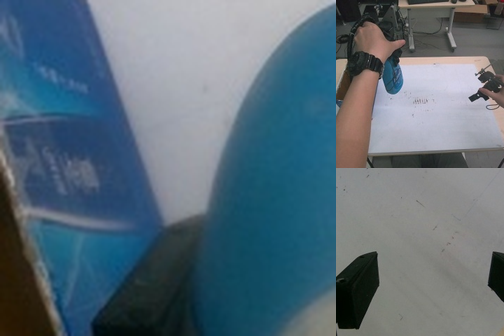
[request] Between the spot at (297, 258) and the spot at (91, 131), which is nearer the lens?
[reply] The spot at (297, 258).
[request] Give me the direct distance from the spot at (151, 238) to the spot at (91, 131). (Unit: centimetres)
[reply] 7.2 cm.
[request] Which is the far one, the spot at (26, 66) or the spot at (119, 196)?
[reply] The spot at (119, 196).
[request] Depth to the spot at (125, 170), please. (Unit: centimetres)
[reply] 37.2 cm.
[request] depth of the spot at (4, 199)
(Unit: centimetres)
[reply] 42.7 cm.
